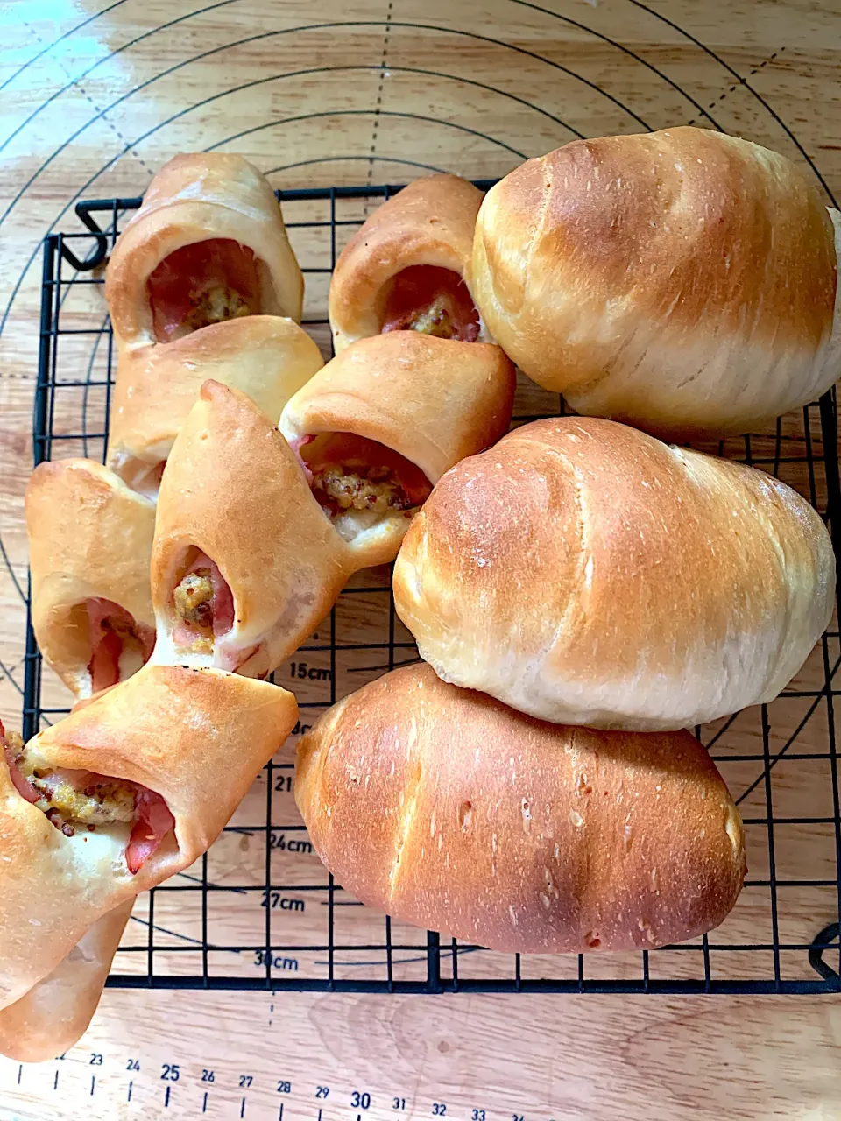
nearer to lens (the surface at <183, 267> / the ham and cheese roll at pixel <239, 543>) = The ham and cheese roll at pixel <239, 543>.
d(the ham filled roll at pixel <395, 429>, the ham and cheese roll at pixel <239, 543>) = 5 centimetres.
direct distance the golden brown bread roll at pixel <517, 820>–the surface at <714, 245> = 14 centimetres.
camera-to-golden brown bread roll at pixel <517, 820> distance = 29 centimetres.
the ham filled roll at pixel <395, 429> distance from viewpoint = 31 centimetres.
the surface at <183, 267>–the surface at <259, 599> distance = 11 centimetres.
